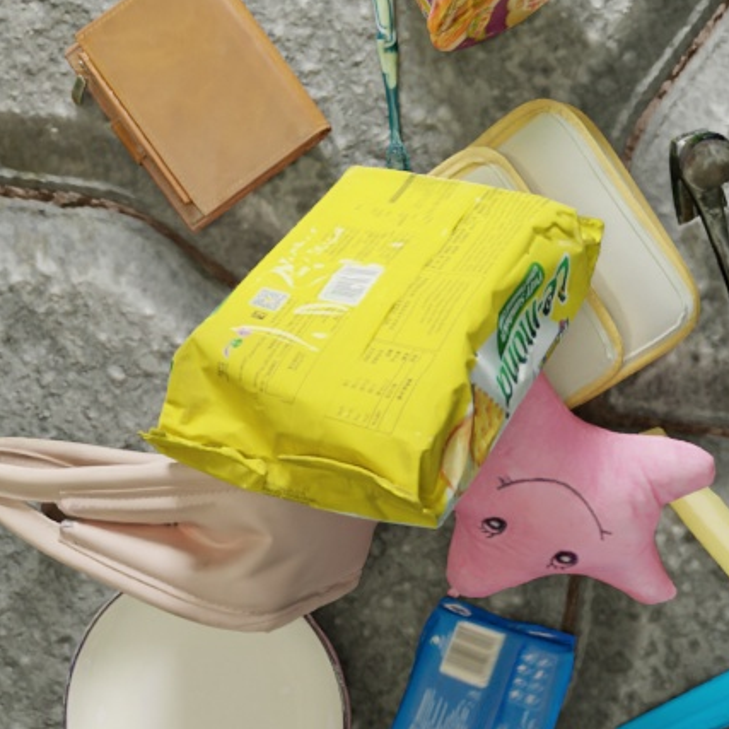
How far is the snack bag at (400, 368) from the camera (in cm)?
80.3
